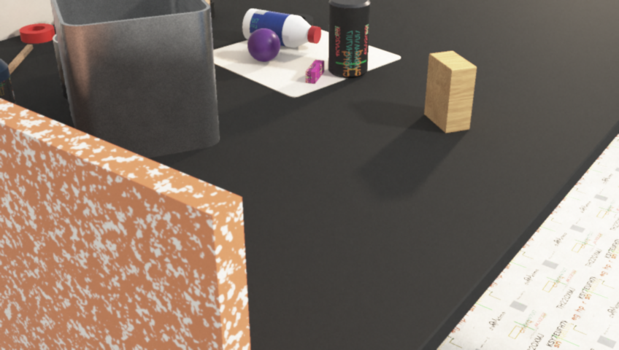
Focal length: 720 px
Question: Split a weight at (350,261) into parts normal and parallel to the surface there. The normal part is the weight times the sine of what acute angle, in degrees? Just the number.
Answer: 90

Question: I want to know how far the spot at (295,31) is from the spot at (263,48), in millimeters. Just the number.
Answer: 92

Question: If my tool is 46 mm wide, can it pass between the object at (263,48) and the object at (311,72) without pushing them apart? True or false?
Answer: True

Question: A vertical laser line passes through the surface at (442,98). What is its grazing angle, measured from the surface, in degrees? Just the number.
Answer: 0

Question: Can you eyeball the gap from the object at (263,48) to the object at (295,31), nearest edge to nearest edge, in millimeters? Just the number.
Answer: 31

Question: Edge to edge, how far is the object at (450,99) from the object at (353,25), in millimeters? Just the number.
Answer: 166

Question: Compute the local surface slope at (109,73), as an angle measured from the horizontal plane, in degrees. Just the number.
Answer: 90

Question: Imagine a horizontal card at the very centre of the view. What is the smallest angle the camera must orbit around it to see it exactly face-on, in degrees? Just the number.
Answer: 61

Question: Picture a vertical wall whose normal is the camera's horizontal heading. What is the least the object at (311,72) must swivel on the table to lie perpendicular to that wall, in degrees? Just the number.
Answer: 17

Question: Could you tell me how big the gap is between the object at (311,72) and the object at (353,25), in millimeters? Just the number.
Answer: 7

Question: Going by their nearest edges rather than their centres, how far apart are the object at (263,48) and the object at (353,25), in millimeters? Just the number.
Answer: 91

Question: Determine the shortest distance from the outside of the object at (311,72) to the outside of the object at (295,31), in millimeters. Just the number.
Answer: 87

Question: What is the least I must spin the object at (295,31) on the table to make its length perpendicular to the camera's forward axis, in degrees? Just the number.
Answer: 28

